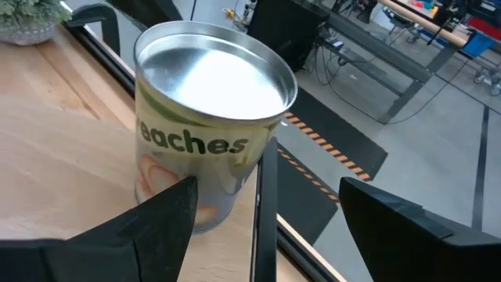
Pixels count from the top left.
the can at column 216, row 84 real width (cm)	5.7
